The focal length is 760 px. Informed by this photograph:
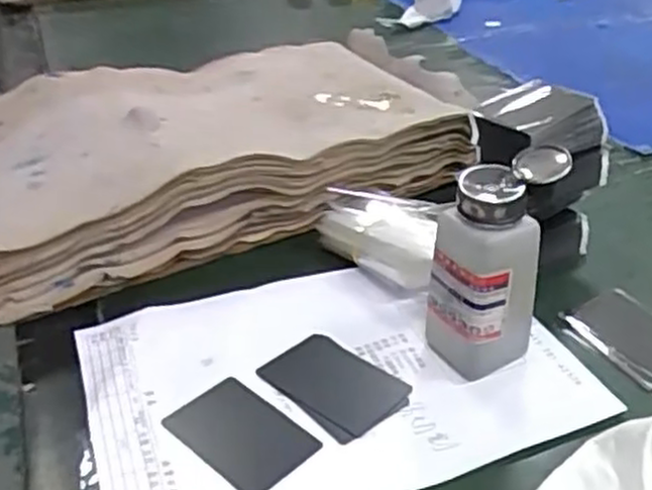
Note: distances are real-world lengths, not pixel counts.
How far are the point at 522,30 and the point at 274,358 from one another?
0.817 m

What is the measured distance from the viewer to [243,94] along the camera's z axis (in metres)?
0.734

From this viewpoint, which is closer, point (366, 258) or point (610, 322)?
point (610, 322)

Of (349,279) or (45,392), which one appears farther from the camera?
(349,279)

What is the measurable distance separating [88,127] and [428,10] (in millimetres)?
664

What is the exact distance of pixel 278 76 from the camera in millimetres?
761

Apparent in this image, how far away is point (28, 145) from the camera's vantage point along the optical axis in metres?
0.629

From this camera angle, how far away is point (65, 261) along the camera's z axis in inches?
21.47

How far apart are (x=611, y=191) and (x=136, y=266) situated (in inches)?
16.17

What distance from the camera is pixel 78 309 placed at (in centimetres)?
56.4

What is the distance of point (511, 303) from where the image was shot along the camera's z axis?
1.496 ft

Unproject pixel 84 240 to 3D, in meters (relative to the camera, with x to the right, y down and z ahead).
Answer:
(-0.167, -0.003, 0.547)

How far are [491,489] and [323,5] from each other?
3.264ft

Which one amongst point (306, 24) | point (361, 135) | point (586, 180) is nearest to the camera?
point (586, 180)

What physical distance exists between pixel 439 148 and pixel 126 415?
35.1cm

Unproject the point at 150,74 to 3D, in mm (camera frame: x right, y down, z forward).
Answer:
(-170, -168, 759)

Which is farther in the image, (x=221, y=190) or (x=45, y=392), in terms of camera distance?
(x=221, y=190)

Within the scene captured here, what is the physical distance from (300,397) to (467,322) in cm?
11.2

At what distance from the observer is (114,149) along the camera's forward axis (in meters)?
0.613

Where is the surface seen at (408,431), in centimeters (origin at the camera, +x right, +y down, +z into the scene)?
(4.9, 10.9, 44.5)

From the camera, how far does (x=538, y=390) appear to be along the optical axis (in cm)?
46.7

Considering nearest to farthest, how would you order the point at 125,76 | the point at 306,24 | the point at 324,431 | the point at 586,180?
the point at 324,431
the point at 586,180
the point at 125,76
the point at 306,24

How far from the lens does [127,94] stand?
696 millimetres
